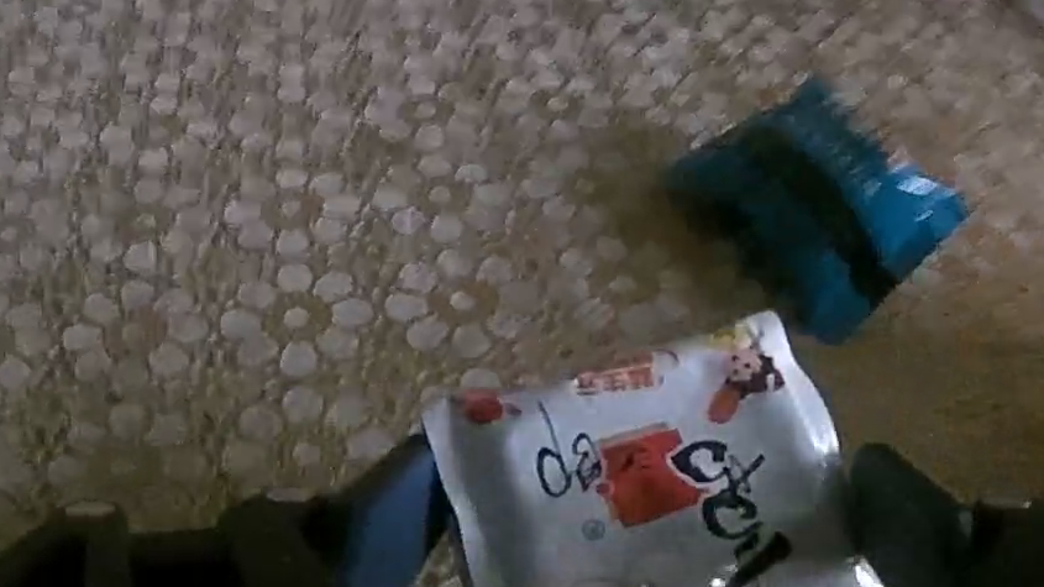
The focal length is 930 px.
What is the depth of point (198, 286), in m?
0.258
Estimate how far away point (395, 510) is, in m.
0.116
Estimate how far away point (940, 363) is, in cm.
29.4
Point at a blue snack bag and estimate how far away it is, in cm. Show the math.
Location: (813, 215)
Opposite edges: (746, 267), (873, 137)
Apparent span = sqrt((873 - 746)^2 + (267 - 137)^2) = 182 px
True span ≈ 6.3 cm
Distance = focal length * true span / apparent span = 930 * 6.3 / 182 = 32.2 cm
